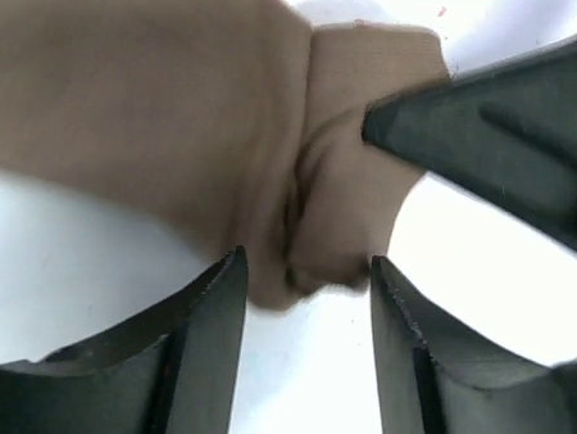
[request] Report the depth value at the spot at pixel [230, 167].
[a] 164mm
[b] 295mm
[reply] [a] 164mm
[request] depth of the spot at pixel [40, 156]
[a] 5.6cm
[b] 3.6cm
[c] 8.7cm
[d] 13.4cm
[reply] [d] 13.4cm
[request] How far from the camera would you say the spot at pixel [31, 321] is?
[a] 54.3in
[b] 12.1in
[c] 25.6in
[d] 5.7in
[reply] [d] 5.7in
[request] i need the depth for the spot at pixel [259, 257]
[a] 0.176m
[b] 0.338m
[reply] [a] 0.176m
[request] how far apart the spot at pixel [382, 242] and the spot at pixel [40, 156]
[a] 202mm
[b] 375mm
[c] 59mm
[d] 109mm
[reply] [d] 109mm
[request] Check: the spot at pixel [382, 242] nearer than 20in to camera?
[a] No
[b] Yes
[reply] [b] Yes
